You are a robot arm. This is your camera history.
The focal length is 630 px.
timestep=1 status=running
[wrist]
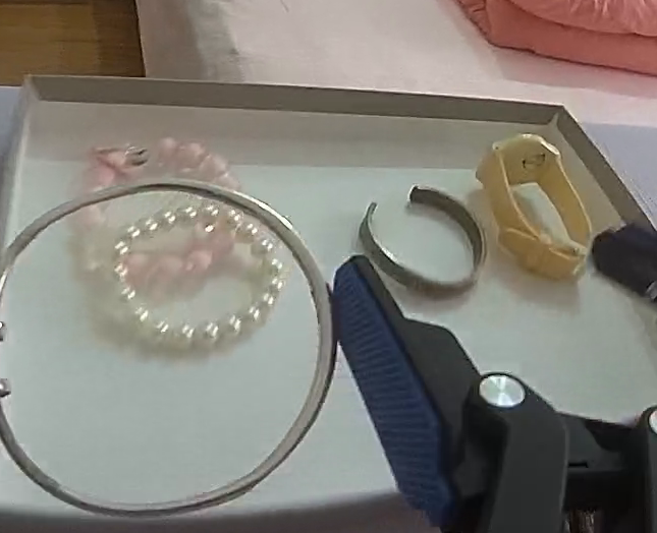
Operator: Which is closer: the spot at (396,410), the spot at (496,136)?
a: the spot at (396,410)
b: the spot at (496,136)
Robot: a: the spot at (396,410)
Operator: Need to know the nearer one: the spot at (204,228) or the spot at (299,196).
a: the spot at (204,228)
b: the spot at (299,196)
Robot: a: the spot at (204,228)
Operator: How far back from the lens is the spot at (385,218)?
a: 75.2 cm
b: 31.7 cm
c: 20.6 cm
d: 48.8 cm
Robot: b: 31.7 cm
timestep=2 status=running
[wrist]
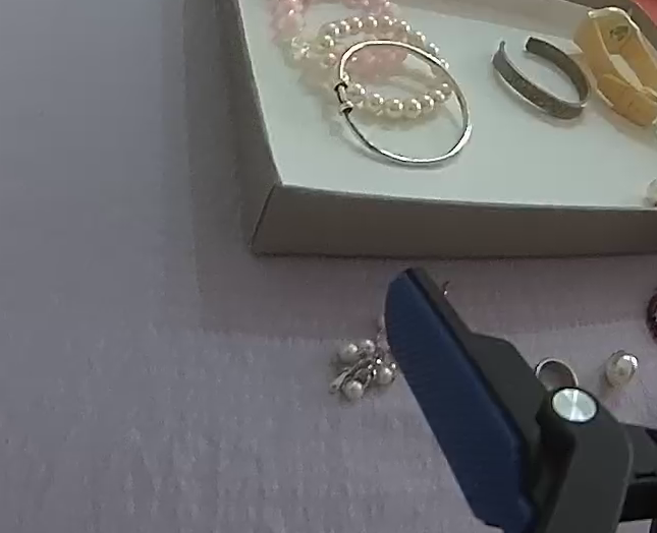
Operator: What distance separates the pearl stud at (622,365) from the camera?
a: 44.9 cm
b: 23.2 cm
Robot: b: 23.2 cm
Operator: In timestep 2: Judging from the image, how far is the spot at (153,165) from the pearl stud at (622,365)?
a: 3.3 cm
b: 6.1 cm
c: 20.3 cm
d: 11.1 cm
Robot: c: 20.3 cm
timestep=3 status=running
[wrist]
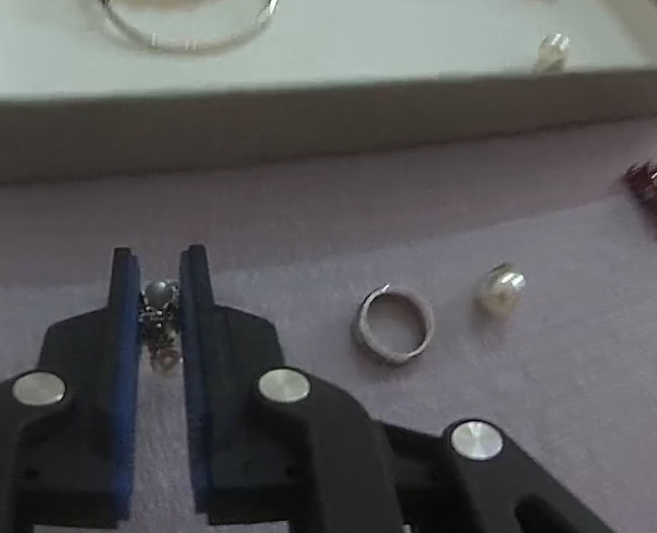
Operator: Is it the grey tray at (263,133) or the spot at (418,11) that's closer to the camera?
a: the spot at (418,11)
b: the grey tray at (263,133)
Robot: b: the grey tray at (263,133)
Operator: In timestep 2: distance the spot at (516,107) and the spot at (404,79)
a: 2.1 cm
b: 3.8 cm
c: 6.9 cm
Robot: c: 6.9 cm
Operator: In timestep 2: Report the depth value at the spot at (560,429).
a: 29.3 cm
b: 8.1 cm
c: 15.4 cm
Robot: b: 8.1 cm
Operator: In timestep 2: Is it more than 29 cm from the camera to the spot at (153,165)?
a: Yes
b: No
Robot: b: No
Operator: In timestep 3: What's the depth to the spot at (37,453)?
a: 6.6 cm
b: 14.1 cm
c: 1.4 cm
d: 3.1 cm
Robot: a: 6.6 cm
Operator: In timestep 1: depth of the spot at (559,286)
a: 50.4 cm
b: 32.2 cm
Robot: b: 32.2 cm
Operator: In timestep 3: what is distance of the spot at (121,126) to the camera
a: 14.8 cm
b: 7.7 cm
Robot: a: 14.8 cm
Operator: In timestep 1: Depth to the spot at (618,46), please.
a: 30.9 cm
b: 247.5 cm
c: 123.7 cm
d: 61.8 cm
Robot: c: 123.7 cm
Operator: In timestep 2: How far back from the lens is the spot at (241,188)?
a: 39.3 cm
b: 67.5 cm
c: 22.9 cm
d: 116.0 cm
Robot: c: 22.9 cm
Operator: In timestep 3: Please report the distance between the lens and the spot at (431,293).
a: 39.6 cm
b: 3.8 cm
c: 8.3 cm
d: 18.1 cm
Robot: d: 18.1 cm
